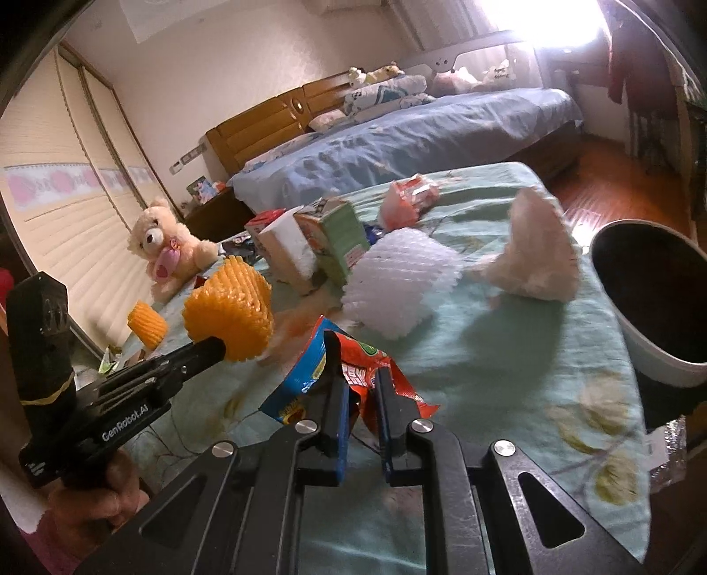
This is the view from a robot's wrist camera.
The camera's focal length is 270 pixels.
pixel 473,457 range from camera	6 cm
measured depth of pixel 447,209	28 cm
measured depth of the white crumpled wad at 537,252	14 cm
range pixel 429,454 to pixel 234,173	249 cm
